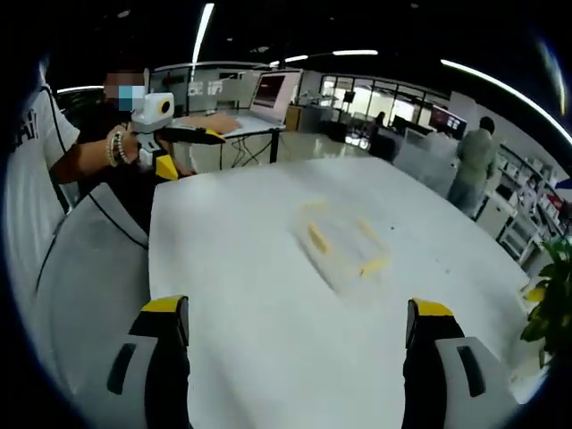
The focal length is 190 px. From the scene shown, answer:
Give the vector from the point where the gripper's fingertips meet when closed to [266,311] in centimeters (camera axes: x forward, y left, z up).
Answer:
(13.6, 5.2, -8.9)

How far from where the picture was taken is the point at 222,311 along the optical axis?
0.251 m

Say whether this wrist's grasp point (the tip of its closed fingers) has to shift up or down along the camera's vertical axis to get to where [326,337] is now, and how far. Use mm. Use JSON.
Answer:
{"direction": "down", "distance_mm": 123}

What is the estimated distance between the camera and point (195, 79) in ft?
13.055

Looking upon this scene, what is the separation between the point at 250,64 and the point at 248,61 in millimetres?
145

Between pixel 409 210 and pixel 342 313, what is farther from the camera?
pixel 409 210

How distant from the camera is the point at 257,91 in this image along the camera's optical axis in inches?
30.92

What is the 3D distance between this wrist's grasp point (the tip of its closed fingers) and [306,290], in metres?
0.191

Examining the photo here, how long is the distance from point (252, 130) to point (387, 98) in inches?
230.64

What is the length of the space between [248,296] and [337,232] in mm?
253

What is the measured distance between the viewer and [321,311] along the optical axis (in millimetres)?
275

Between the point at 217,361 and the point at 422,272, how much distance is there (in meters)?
0.444

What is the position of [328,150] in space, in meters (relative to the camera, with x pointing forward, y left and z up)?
(3.791, -0.743, 1.420)

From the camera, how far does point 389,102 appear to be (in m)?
4.423

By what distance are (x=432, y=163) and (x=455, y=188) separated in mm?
249

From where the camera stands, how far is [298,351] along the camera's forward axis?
0.216m

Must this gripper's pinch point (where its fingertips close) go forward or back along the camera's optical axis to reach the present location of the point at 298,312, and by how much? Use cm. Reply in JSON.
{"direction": "forward", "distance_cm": 14.2}

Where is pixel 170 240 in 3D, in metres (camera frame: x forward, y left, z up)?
(0.343, 0.264, -0.050)

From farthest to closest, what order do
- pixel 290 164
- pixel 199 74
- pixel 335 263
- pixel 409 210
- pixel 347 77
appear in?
pixel 347 77 > pixel 199 74 > pixel 290 164 > pixel 409 210 > pixel 335 263

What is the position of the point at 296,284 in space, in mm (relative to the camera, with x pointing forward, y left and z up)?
(313, -5, -116)

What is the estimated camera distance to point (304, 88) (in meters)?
5.402

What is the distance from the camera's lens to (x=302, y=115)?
4.761 metres

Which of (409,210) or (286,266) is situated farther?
(409,210)

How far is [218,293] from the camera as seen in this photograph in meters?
0.274

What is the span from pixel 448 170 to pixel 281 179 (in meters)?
1.187

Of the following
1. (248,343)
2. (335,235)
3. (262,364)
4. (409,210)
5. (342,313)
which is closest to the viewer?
(262,364)

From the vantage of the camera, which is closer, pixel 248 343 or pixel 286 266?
pixel 248 343
